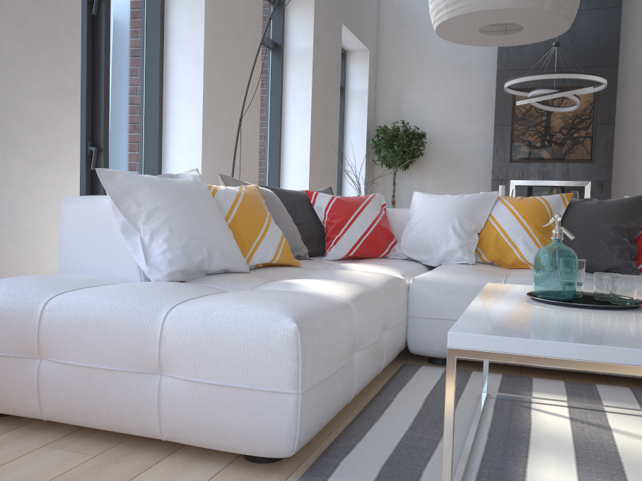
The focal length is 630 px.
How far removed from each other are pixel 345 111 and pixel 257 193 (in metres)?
6.34

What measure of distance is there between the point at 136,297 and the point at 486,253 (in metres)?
2.06

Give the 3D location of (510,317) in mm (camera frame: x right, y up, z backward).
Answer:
(469, -191, -1548)

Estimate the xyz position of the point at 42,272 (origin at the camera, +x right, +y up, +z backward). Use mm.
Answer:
(-1421, -166, -3212)

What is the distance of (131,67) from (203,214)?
2.64m

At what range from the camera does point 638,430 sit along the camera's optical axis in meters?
2.03

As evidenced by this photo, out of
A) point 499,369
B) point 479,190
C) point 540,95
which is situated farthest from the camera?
point 479,190

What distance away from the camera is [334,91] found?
7528 millimetres

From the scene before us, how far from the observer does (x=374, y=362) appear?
89.4 inches

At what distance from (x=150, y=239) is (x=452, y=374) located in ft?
4.36

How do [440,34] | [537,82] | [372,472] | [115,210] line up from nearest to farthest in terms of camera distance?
[372,472]
[115,210]
[440,34]
[537,82]

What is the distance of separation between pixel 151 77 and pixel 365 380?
11.0 feet

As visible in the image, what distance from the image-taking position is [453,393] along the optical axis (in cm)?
133

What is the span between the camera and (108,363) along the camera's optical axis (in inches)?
69.0

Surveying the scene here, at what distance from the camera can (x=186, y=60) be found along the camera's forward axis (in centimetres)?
467

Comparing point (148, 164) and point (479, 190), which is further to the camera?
point (479, 190)

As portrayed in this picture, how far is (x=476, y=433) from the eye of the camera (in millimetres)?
1958

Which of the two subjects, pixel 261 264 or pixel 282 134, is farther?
pixel 282 134

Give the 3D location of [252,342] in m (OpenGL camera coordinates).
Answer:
(-0.18, -0.26, -1.61)

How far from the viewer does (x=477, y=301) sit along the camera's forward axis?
1813 millimetres

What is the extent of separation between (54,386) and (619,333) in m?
1.52

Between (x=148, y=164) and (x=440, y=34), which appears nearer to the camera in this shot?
(x=440, y=34)

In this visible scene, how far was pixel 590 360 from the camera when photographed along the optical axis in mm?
1240
